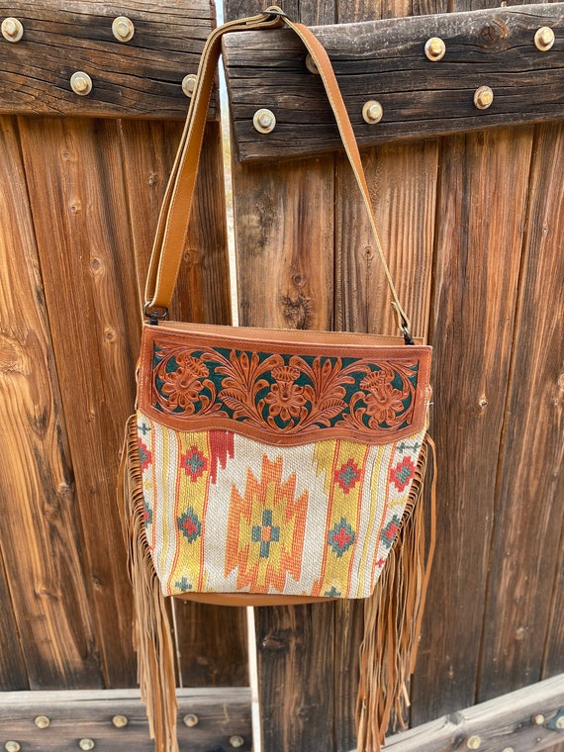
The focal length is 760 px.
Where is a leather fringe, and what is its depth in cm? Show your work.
Location: (147, 606)
Opposite edges: (130, 419), (168, 751)
Span in the image = √((168 - 130)² + (751 - 419)²) = 334 px
Real span ≈ 43.2 cm
Depth = focal length × real span / span in the image = 760 × 43.2 / 334 = 98.3 cm
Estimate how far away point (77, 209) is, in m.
0.902
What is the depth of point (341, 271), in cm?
91.2
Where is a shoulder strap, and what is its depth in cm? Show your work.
Location: (192, 154)
Opposite edges: (165, 309), (308, 30)
Span in the image = √((308 - 165)² + (309 - 30)²) = 314 px
Real span ≈ 34.0 cm
Depth = focal length × real span / span in the image = 760 × 34.0 / 314 = 82.3 cm
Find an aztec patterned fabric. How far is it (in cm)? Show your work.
Location: (276, 461)
Opposite edges: (143, 475), (421, 445)
Span in the image = √((421 - 143)² + (475 - 445)²) = 280 px
Real span ≈ 32.1 cm
Depth = focal length × real span / span in the image = 760 × 32.1 / 280 = 87.1 cm
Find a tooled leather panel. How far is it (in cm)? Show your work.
Location: (282, 385)
Opposite edges: (140, 375), (428, 397)
Span in the image = √((428 - 140)² + (397 - 375)²) = 289 px
Real span ≈ 32.2 cm
Depth = focal length × real span / span in the image = 760 × 32.2 / 289 = 84.7 cm
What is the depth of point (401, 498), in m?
0.893
